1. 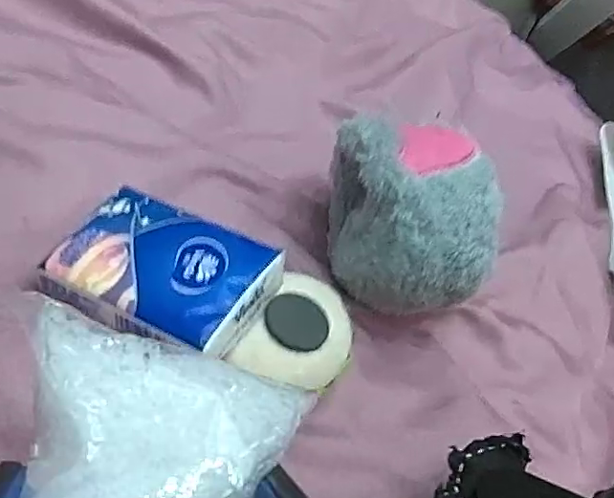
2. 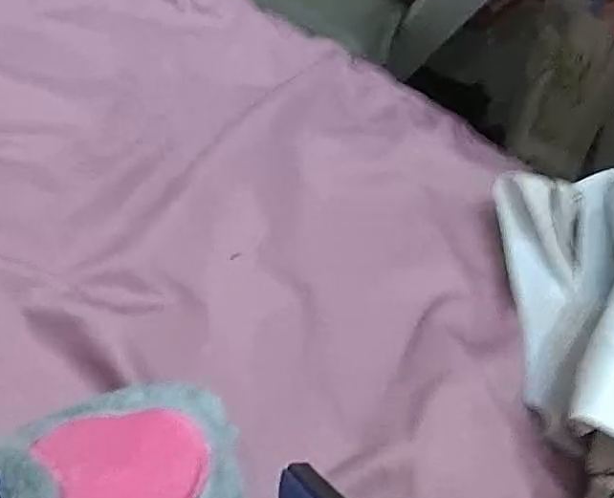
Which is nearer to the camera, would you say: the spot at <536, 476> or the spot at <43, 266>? The spot at <43, 266>.
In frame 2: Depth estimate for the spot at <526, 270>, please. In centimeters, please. 36.1 centimeters.
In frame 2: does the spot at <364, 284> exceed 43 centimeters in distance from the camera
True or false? False.
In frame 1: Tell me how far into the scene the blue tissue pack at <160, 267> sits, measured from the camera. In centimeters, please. 23.3 centimeters.
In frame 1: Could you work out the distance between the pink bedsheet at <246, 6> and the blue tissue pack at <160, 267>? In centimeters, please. 23.1 centimeters.
